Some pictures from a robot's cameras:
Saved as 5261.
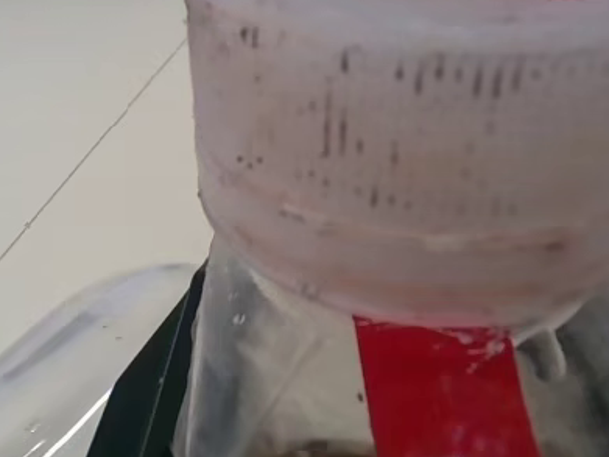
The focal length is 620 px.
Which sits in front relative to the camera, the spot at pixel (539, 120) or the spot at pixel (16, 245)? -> spot at pixel (539, 120)
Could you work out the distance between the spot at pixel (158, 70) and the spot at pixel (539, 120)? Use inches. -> 16.1
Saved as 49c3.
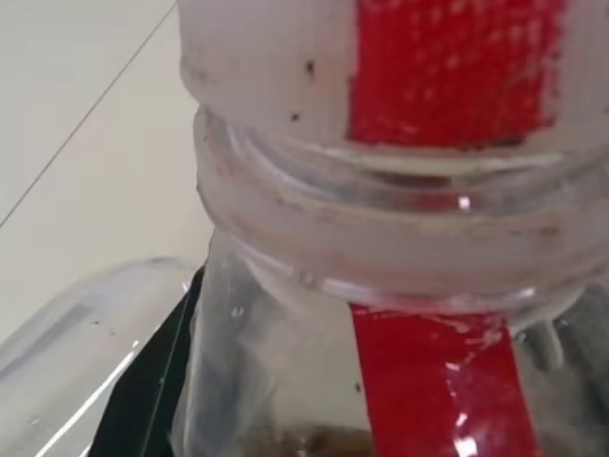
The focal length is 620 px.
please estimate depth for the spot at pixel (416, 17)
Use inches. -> 2.6
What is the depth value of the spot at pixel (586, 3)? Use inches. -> 2.6
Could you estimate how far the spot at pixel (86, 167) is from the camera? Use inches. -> 13.3
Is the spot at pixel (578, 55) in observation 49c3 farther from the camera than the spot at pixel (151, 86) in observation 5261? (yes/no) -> no
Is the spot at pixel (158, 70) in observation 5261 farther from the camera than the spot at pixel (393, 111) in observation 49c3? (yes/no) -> yes
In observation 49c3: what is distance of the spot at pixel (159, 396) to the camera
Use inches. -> 2.7
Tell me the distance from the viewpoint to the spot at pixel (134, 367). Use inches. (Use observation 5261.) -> 2.9
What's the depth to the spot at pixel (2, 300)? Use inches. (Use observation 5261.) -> 10.9
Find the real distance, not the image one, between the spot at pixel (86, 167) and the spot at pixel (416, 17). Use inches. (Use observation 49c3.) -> 11.9
